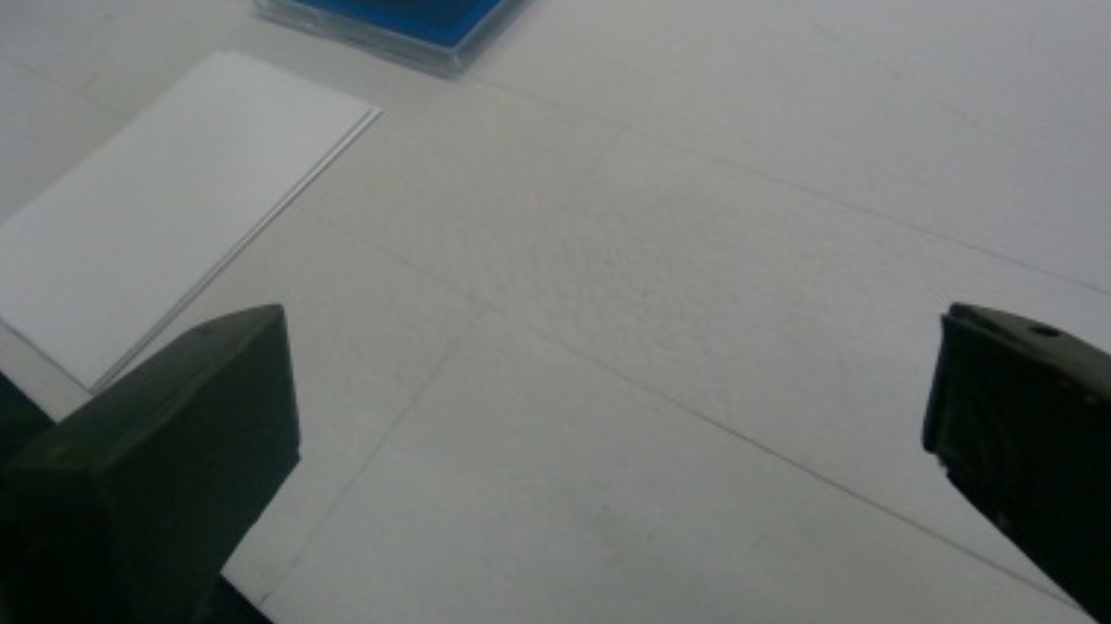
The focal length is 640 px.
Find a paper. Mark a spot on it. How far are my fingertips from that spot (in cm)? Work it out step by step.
Where the fingertips would meet: at (600, 323), depth ≈ 11.2 cm
Paper: at (165, 215), depth ≈ 25.7 cm
Ahead = object depth - fingertip depth = 25.7 - 11.2 = 14.5 cm
Right of the fingertips ≈ -16.5 cm
Down from the fingertips ≈ -3.5 cm
Total distance = √(ahead² + right² + down²) = √(14.5² + (-16.5)² + (-3.5)²) = 22.2 cm
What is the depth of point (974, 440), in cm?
8.2
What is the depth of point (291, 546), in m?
0.179
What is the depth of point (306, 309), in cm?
22.2
